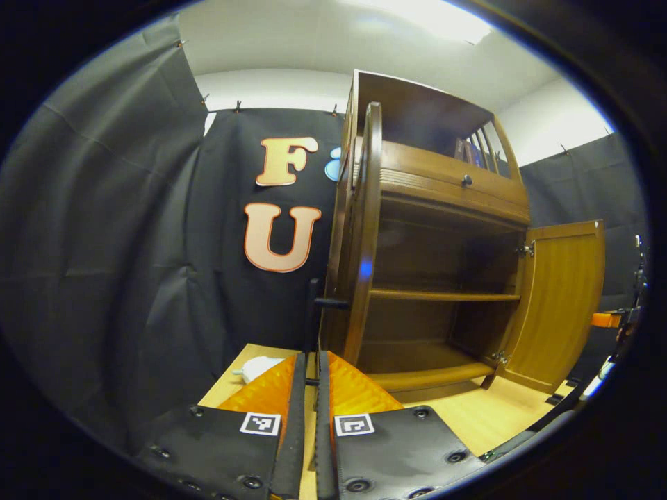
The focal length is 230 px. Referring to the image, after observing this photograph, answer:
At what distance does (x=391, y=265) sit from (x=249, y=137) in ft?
3.139

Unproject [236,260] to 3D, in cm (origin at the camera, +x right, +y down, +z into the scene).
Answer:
(-43.2, 5.1, 92.4)

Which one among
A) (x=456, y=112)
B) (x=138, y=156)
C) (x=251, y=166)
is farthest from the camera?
(x=251, y=166)

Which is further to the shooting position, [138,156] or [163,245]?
[163,245]

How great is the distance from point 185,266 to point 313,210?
61.5 centimetres

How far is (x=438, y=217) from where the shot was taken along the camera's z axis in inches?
22.55

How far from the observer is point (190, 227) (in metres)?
0.817

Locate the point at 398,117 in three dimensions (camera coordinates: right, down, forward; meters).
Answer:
(0.290, -0.637, 0.763)

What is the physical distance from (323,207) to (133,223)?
2.459 ft

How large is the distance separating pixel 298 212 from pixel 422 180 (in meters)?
0.575

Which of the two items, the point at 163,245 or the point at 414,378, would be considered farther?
the point at 163,245

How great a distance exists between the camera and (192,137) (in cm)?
77.0

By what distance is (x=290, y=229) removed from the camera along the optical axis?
0.914 m

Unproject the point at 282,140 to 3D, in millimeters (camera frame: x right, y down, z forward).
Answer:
(-237, -606, 939)

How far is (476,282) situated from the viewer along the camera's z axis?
72.3cm

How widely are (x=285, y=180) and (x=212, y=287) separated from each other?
64.0 centimetres

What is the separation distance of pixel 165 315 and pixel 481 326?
1.202 metres

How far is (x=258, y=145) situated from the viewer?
930 mm

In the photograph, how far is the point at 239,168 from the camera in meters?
0.923

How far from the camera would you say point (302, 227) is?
3.008 feet

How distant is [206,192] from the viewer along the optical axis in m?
0.863

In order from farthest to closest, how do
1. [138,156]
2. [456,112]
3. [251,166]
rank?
[251,166] → [456,112] → [138,156]
